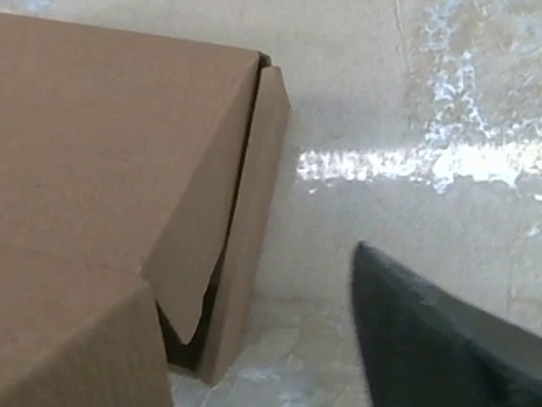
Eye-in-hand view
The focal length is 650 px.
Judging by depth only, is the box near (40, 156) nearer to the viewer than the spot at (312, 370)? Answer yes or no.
yes
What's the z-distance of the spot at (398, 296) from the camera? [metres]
0.119
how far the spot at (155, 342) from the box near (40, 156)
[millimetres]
56
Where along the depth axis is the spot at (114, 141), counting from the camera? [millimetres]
161
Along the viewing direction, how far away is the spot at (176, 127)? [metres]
0.168
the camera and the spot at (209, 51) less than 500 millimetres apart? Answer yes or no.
yes
